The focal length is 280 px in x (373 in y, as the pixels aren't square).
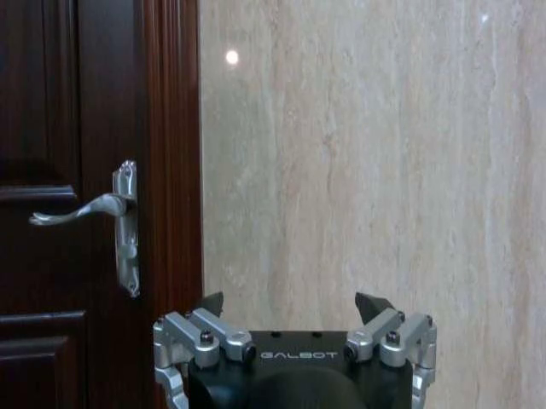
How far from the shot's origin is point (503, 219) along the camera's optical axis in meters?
0.38

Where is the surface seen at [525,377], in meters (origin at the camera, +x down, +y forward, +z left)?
(0.179, 0.394, -0.353)

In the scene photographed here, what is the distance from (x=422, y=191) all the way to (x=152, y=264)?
1.134 ft

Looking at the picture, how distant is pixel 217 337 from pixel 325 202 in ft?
0.79

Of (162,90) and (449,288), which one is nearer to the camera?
(162,90)

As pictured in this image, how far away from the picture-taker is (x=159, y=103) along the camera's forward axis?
310 mm

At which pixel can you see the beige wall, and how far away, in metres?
(367,152), 0.358 metres

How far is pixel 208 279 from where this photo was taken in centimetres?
34.1

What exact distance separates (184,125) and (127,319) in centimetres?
26.0

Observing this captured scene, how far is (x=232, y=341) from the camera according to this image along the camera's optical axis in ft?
0.44

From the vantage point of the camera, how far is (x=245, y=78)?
1.113ft

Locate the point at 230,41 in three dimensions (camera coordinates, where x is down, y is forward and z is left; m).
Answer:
(-0.153, 0.336, 0.055)

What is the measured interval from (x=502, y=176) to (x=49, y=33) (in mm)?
660

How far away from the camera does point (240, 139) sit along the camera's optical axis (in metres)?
0.34

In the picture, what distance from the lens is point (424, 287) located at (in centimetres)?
37.3

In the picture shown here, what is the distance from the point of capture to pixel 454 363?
1.249 ft
